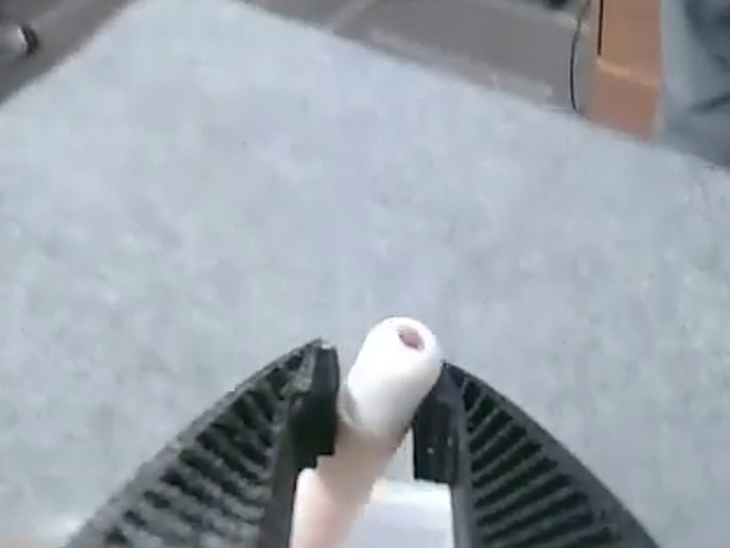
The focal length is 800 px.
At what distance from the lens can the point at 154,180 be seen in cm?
50.0

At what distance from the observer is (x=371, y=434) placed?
0.128 meters

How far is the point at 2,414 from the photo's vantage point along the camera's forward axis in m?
0.428

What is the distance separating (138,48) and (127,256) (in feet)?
0.594

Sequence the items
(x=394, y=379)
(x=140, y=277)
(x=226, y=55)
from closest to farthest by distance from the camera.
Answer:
(x=394, y=379), (x=140, y=277), (x=226, y=55)

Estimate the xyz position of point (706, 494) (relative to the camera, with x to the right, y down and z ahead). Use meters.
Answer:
(0.145, 0.094, 0.336)

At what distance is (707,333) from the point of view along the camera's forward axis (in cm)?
37.5

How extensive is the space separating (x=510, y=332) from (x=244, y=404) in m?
0.297

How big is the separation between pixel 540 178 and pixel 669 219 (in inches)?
2.90

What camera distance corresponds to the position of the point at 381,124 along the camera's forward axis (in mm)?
490

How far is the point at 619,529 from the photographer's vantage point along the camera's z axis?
0.291 ft

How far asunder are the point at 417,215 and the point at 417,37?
3.932 ft

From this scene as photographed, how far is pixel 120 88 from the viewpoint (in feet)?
1.810

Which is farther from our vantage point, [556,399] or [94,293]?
[94,293]

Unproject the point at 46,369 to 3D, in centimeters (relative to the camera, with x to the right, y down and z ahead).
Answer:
(-16.7, 5.0, 43.9)

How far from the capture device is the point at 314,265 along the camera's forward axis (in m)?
0.442

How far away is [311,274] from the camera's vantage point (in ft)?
1.440

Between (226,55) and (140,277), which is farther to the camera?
(226,55)

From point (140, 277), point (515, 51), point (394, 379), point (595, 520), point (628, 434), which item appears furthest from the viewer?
point (515, 51)

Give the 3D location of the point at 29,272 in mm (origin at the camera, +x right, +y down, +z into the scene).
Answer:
(-192, -1, 478)

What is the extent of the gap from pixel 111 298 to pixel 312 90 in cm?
18.0

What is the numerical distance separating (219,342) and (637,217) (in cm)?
23.1

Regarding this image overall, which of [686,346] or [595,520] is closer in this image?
[595,520]
